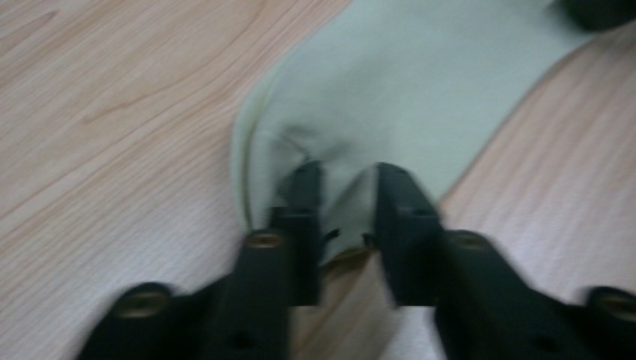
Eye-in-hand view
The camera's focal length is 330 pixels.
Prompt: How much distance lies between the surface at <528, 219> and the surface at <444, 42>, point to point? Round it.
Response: 7 centimetres.

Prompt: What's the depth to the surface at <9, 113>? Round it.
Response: 13 centimetres.

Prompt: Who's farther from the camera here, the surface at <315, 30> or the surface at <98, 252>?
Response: The surface at <315, 30>.

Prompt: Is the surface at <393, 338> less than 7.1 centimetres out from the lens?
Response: Nope.

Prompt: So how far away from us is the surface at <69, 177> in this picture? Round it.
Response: 12 centimetres.

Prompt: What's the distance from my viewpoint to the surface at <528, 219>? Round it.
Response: 12 centimetres.

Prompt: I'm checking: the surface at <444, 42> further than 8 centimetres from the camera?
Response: Yep.

